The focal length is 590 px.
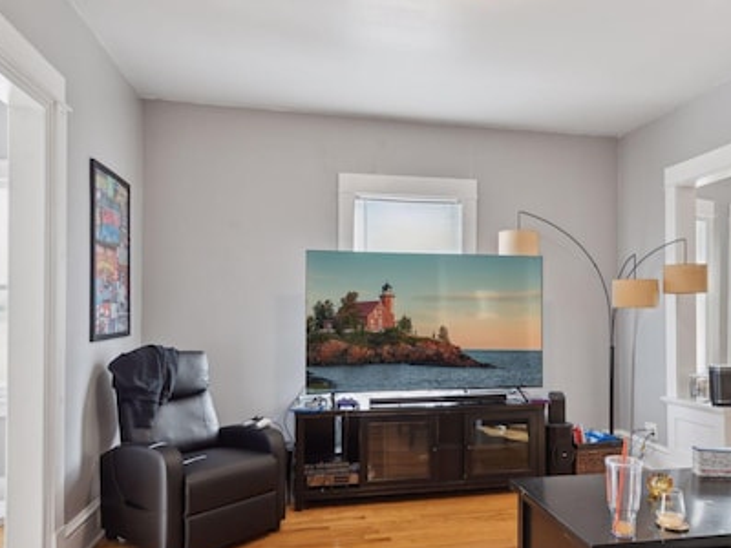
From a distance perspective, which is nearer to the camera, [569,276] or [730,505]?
[730,505]

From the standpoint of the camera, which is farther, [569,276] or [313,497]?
[569,276]

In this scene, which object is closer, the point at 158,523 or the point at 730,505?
the point at 730,505

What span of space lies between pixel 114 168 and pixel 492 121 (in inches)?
101

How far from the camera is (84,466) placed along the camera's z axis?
3.10 metres

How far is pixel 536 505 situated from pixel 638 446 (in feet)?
8.47

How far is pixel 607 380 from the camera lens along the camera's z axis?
179 inches

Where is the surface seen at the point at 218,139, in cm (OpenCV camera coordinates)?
(-100, -92, 436)

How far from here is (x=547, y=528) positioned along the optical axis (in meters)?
2.07

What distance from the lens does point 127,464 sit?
3.00 m

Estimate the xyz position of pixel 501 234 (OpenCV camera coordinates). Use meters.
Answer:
(0.96, -0.27, 4.10)

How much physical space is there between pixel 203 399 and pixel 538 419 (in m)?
2.14

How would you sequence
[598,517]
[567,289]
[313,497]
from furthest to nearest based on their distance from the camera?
[567,289] > [313,497] > [598,517]

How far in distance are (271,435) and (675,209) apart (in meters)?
3.08

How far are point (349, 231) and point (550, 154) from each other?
1.74m

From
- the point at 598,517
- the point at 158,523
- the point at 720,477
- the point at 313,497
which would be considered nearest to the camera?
the point at 598,517

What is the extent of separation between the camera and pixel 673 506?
5.96 feet

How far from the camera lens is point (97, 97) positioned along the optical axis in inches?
134

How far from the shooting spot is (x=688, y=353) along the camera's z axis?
3.85 m

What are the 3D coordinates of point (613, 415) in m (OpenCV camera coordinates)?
(1.91, 1.09, 4.31)

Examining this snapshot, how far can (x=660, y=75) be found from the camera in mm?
3483

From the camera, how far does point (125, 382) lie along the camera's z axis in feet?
10.5

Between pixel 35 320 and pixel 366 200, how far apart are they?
7.81 feet
